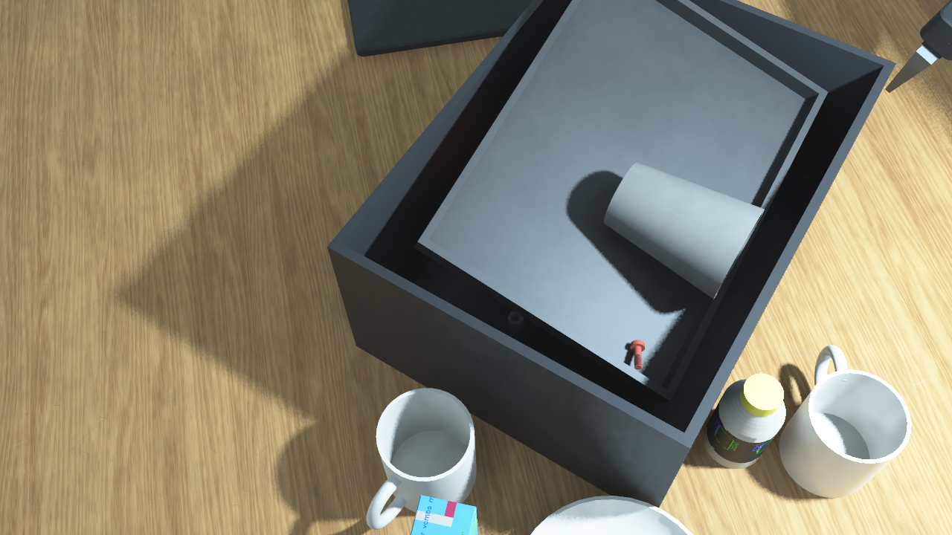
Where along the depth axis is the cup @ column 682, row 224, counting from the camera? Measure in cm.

Approximately 68.7 cm.

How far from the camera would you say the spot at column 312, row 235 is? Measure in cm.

I'd estimate 90.2 cm.

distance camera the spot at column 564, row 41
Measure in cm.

About 78.2 cm.

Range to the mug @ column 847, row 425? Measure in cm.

78.8 cm.

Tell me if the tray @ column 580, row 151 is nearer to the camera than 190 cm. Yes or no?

yes

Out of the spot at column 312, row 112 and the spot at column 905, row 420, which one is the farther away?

The farther one is the spot at column 312, row 112.

